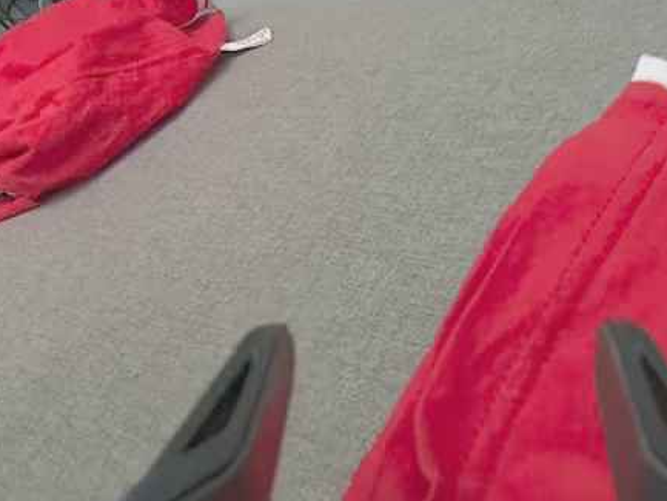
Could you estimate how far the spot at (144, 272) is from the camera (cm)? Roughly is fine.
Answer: Approximately 32 cm
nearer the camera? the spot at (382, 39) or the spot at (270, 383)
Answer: The spot at (270, 383)
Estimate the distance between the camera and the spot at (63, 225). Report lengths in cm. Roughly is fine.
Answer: Approximately 40 cm
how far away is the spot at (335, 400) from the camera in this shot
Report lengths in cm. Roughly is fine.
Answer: Approximately 22 cm
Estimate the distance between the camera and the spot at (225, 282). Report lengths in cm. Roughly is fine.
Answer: Approximately 29 cm
